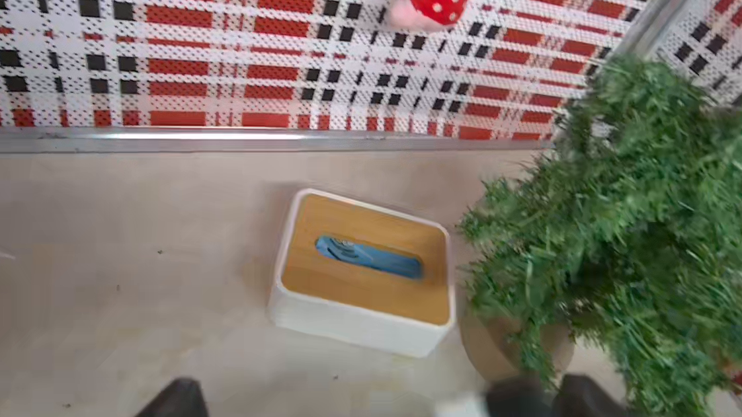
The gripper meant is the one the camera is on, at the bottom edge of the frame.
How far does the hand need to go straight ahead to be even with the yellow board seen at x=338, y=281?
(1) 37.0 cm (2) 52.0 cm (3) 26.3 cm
(3)
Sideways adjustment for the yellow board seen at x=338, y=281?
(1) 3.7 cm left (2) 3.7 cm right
(1)
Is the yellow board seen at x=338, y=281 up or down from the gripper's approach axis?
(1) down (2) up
(1)
